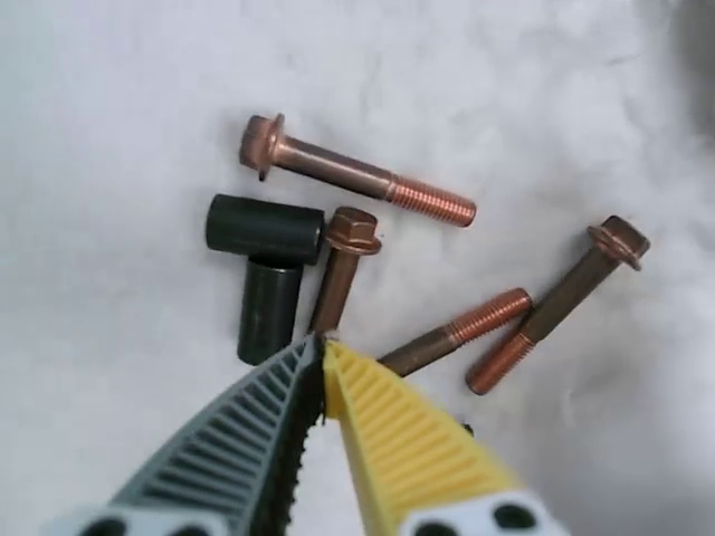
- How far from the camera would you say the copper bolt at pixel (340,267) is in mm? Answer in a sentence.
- In camera coordinates, the copper bolt at pixel (340,267) has a depth of 161 mm.
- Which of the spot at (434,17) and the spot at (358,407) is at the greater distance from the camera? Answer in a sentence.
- Checking the spot at (434,17) against the spot at (358,407), the farther from the camera turns out to be the spot at (434,17).
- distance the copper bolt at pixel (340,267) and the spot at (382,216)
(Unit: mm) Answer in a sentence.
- From the copper bolt at pixel (340,267) to the spot at (382,216) it is 23 mm.
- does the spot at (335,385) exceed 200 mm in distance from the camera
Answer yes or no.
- No.
